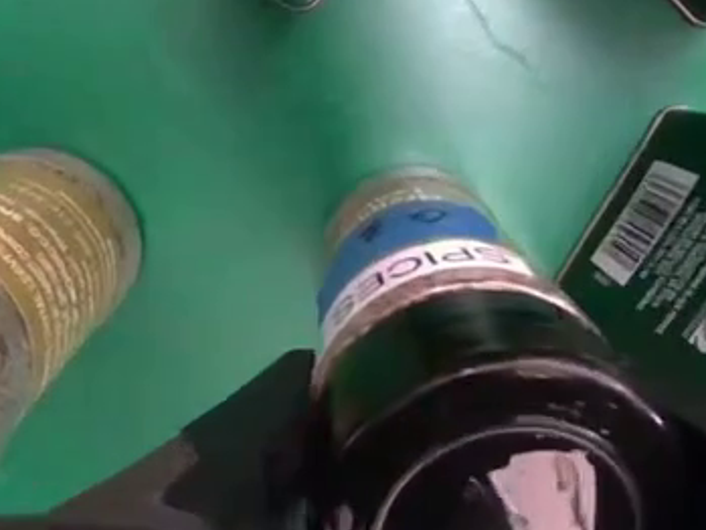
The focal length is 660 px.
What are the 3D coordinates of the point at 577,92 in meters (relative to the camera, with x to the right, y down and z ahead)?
(0.056, -0.043, 0.161)

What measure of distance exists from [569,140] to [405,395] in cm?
11.7

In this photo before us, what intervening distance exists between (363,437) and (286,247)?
108 mm

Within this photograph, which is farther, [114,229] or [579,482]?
[114,229]

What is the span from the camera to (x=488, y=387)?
6.7 centimetres

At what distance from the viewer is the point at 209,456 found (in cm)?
7.1

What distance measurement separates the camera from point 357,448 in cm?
7.0

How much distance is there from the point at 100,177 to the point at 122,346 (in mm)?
48

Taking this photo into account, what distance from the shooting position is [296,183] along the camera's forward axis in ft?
0.55

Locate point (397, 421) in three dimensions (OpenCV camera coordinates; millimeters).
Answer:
(5, 16, 68)

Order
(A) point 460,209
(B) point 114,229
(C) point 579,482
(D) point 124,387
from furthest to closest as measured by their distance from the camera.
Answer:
(D) point 124,387
(B) point 114,229
(A) point 460,209
(C) point 579,482

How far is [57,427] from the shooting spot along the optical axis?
189mm

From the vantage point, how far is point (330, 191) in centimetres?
16.8

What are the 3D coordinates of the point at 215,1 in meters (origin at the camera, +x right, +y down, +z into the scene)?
(-0.032, -0.061, 0.154)

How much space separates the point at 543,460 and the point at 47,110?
0.14 m

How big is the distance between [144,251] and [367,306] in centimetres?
10.1

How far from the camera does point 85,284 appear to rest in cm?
13.1

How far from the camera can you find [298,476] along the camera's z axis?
0.08m

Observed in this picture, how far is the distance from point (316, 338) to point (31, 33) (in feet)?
0.33

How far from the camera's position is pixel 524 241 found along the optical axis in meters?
0.17

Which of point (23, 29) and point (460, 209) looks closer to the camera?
point (460, 209)

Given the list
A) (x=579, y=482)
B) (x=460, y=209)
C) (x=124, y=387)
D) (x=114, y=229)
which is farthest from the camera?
(x=124, y=387)

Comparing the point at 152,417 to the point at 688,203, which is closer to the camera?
the point at 688,203
